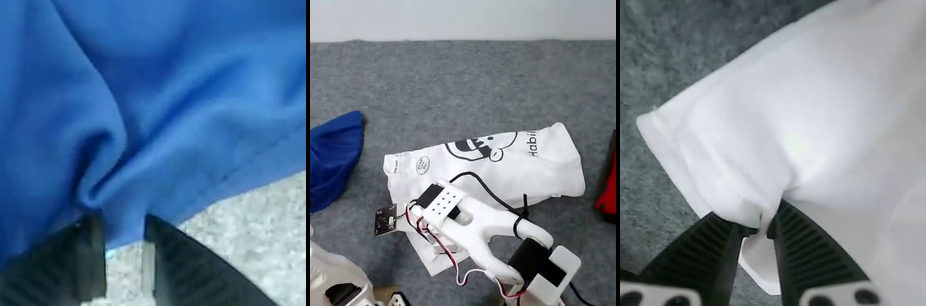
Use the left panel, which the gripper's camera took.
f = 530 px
- Estimate the depth separation of the spot at pixel <265, 288> relative to the spot at pixel <236, 19>.
[A] 22.4 centimetres
[B] 5.2 centimetres
[C] 10.8 centimetres
[D] 2.5 centimetres
- B
- How much distance separates the camera from the blue shirt at <54, 33>?
[A] 9.6 centimetres
[B] 15.7 centimetres
- A
- From the camera, how far is the spot at pixel <101, 165>?
[A] 22.5 centimetres
[B] 10.9 centimetres
- B
- Please compute the straight-line distance between the spot at pixel <118, 20> and the blue shirt at <54, 33>.
[A] 2.4 centimetres
[B] 1.3 centimetres
- B
- From where this photo was taken, how far away is the spot at pixel <304, 95>?
[A] 10.9 centimetres
[B] 19.1 centimetres
- A
